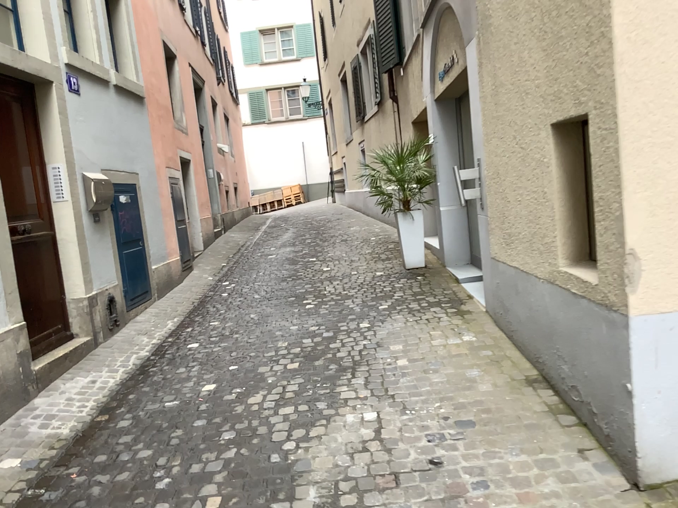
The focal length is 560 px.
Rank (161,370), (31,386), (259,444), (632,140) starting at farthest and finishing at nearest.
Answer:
(161,370) > (31,386) > (259,444) > (632,140)

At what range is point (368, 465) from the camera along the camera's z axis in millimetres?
2641

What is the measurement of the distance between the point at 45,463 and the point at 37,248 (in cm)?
190

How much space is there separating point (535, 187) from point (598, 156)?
84 cm

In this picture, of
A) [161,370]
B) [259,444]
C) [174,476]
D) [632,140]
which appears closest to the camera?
[632,140]

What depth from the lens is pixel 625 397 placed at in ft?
7.59

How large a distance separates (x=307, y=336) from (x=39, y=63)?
2.99 metres

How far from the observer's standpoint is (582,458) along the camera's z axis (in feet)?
8.30

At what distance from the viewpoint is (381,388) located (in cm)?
346

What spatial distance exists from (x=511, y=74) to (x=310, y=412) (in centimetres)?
232

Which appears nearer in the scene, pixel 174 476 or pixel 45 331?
pixel 174 476

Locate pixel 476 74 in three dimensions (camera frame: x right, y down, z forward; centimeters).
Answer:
(105, -132, 410)

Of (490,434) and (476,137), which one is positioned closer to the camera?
(490,434)

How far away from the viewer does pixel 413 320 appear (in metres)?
4.73

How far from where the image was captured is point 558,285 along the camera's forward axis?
2848 mm

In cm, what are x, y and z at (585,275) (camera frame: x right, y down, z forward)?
(115, 10, 256)

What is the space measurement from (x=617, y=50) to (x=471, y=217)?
2.74 metres

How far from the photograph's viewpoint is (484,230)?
441 cm

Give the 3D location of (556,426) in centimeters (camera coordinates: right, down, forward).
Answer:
(112, 86, 282)

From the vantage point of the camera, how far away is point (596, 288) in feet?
8.03

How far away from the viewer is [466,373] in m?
3.56

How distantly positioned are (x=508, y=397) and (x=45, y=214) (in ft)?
12.1

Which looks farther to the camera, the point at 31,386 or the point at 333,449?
the point at 31,386
